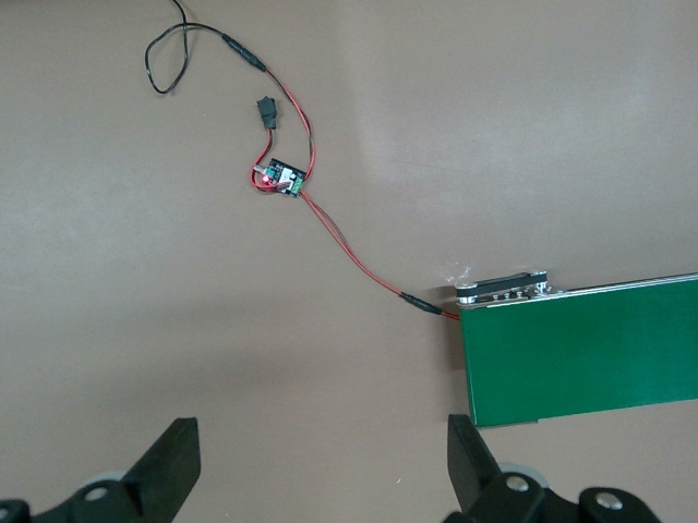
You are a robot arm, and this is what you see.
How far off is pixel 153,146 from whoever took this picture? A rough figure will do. ~55 centimeters.
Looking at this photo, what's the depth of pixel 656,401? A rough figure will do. ~51 centimeters.
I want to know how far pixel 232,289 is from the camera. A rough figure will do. ~57 centimeters.
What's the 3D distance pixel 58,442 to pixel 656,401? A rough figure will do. ~79 centimeters.
